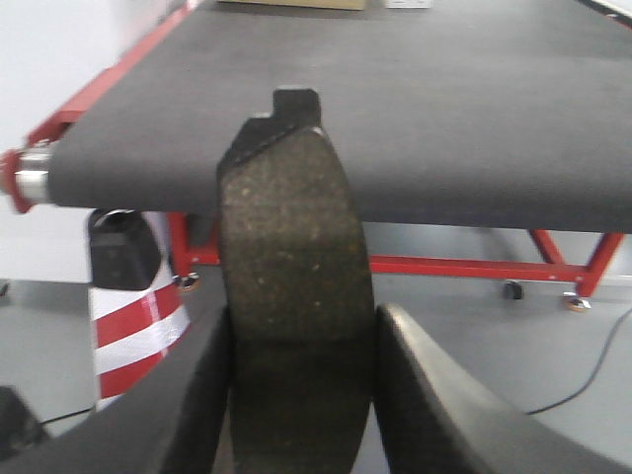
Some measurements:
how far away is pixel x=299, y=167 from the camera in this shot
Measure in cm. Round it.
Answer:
Depth: 10 cm.
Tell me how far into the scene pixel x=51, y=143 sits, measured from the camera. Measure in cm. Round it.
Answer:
Depth: 71 cm.
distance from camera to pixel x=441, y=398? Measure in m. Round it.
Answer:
Roughly 0.08 m.
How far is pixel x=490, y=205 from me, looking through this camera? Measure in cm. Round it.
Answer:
I'd say 68 cm.
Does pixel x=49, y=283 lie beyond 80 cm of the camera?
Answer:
Yes.
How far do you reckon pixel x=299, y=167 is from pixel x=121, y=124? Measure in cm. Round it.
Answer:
Roughly 73 cm in a straight line.
